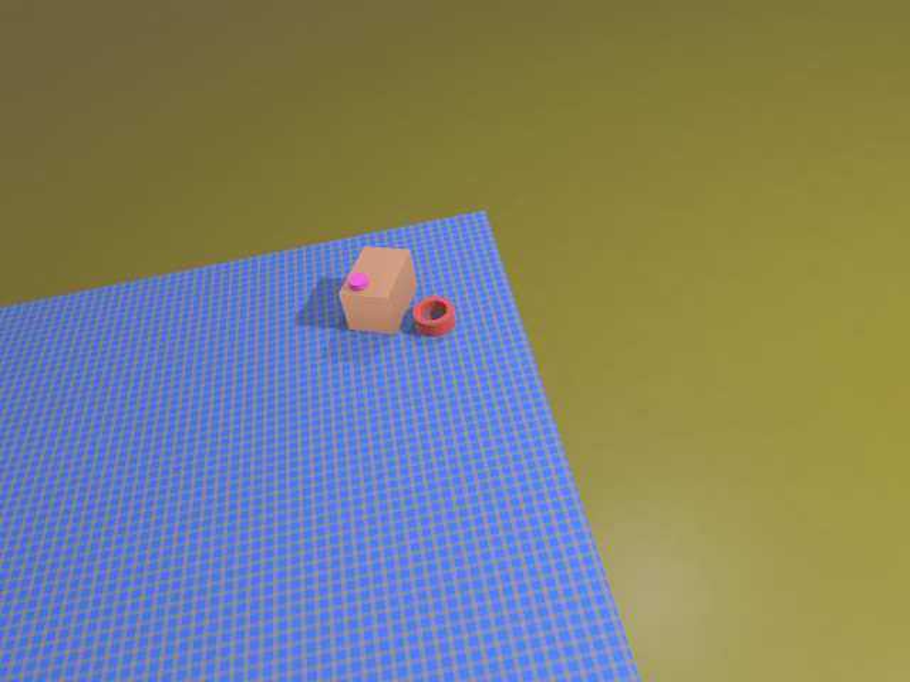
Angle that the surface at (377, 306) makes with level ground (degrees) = 90
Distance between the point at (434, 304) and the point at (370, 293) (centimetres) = 8
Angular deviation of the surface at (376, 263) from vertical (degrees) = 90
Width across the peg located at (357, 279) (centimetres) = 2
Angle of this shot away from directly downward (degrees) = 46
